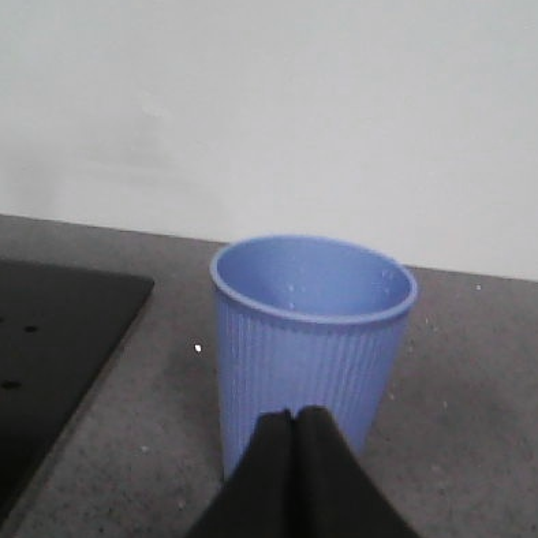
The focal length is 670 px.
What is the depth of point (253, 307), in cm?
23.3
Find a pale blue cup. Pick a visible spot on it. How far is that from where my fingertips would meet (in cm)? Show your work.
Where the fingertips would meet: pixel (303, 459), depth ≈ 11.7 cm
Pale blue cup: pixel (329, 318), depth ≈ 22.7 cm
Ahead = object depth - fingertip depth = 22.7 - 11.7 = 11.0 cm
Right of the fingertips ≈ 0.9 cm
Down from the fingertips ≈ -1.8 cm
Distance = √(ahead² + right² + down²) = √(11.0² + 0.9² + (-1.8)²) = 11.2 cm
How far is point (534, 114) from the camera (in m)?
0.541
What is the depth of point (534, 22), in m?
0.513
